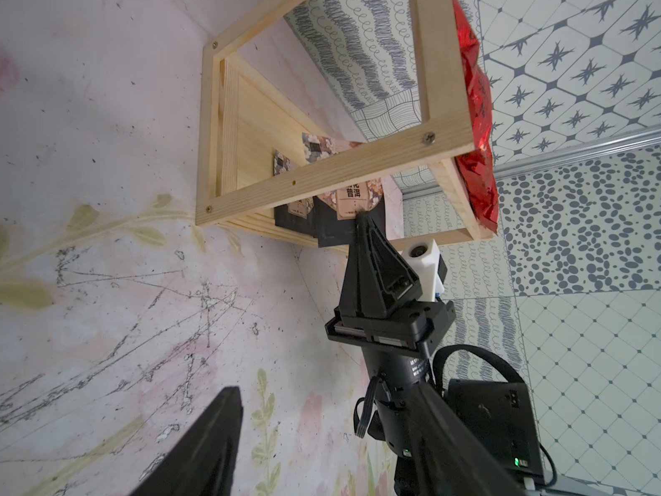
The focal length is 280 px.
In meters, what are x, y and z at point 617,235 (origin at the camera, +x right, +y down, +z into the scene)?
(0.669, -0.028, 0.669)

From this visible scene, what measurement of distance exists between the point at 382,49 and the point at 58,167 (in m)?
0.52

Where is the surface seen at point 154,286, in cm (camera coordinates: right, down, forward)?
(-14.0, 2.8, 22.0)

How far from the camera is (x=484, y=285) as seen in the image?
30.96 inches

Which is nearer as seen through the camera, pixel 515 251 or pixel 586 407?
pixel 586 407

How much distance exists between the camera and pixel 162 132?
0.24 m

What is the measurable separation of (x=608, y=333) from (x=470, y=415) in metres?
0.65

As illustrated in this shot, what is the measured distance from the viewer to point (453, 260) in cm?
85.0

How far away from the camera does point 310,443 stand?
14.20 inches

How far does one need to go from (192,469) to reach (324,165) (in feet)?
0.53

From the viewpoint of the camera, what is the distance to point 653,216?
2.119 feet

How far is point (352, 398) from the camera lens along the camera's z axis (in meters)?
0.47

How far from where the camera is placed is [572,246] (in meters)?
0.71

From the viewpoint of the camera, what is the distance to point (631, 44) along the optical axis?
0.50 meters

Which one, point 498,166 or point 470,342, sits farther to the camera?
point 498,166

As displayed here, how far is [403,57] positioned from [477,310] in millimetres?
615

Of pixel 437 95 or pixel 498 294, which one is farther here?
pixel 498 294

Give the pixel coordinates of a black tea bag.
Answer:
(331,229)
